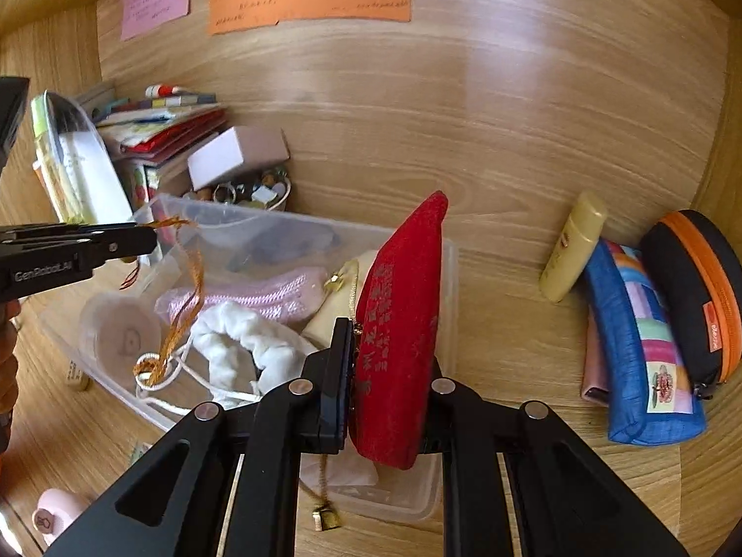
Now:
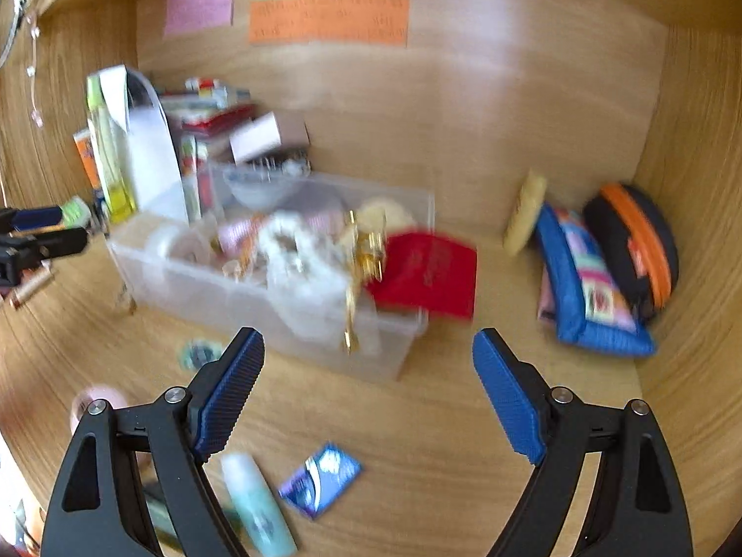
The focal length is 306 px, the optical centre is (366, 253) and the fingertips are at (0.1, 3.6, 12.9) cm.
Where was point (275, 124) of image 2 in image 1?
[237, 143]
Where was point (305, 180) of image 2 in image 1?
[279, 214]
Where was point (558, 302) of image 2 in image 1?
[612, 380]
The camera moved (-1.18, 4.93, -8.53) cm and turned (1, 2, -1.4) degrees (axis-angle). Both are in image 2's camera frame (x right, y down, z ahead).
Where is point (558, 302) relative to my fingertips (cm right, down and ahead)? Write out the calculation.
Match in image 1: (612, 380)
Lens distortion: too large to triangulate
Estimated depth ≈ 22.0 cm
Right of the camera ≈ 16.3 cm
Down from the camera ≈ 4.1 cm
From the fingertips = (right, down, depth) - fingertips = (16.3, 4.1, 22.0) - (0.1, 3.6, 12.9) = (16.2, 0.5, 9.1) cm
Between the fingers? no
